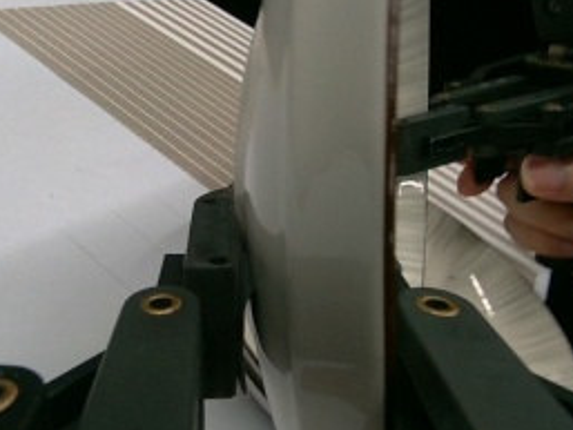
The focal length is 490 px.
the spot at pixel 482,257 rearward offset from the plate @ 308,219 = 0.222 m
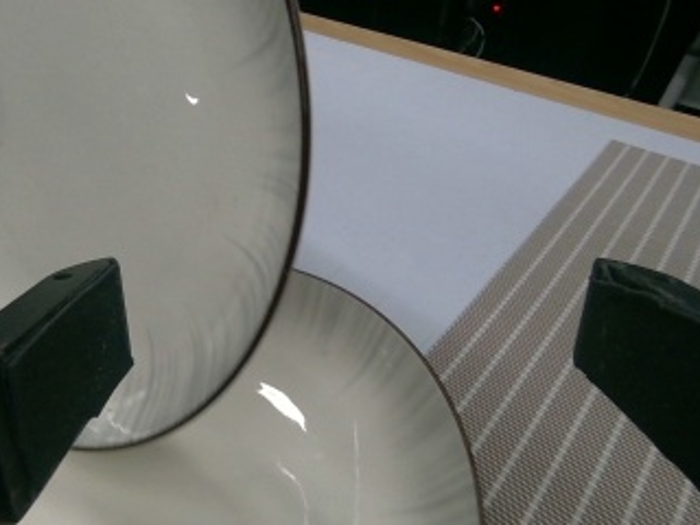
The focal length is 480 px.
the spot at pixel 22,167 rearward offset from the spot at pixel 84,410 = 0.080 m
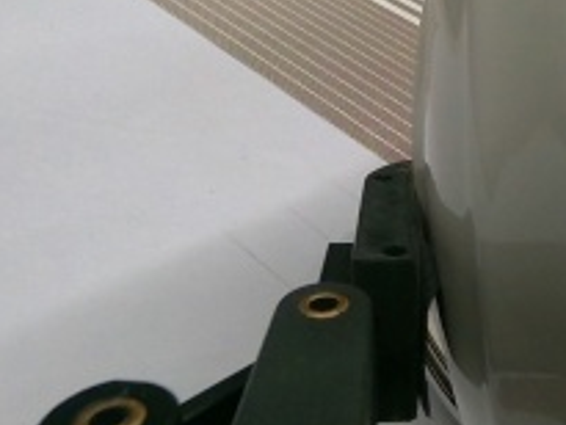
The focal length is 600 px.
the spot at pixel 64,117 rearward offset from the plate @ 523,197 = 0.235 m
